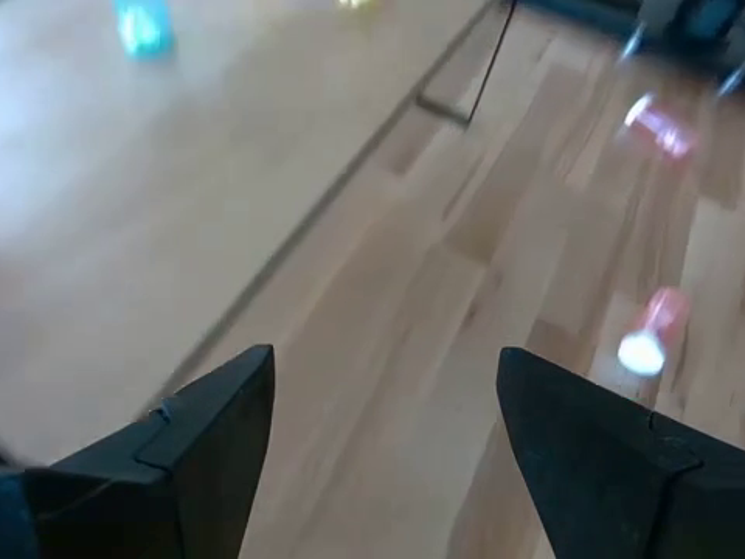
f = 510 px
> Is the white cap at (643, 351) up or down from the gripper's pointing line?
It's down.
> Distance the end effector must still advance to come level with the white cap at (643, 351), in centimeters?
Estimated 18.9 cm.
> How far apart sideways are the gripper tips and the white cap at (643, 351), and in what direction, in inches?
That's 6.9 in to the right.
